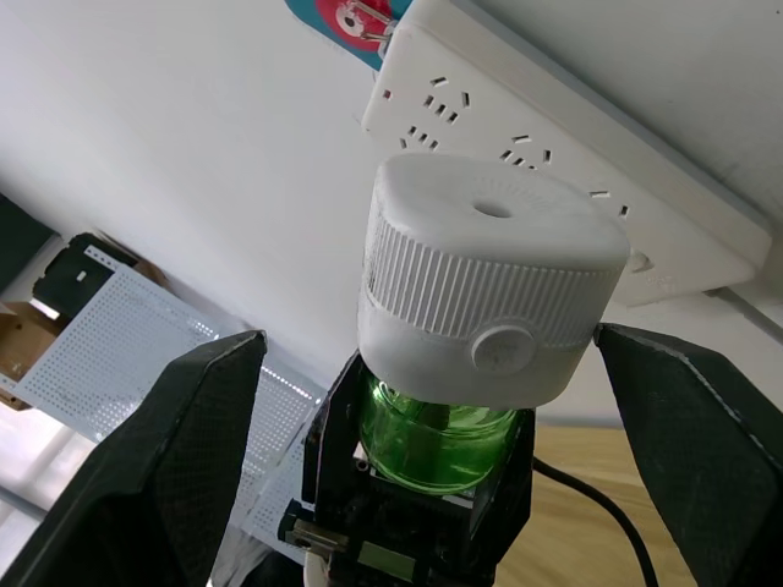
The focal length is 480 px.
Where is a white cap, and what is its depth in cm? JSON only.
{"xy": [493, 262], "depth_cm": 8.0}
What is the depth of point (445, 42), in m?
0.173
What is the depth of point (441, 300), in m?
0.084
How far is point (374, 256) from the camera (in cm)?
9.1
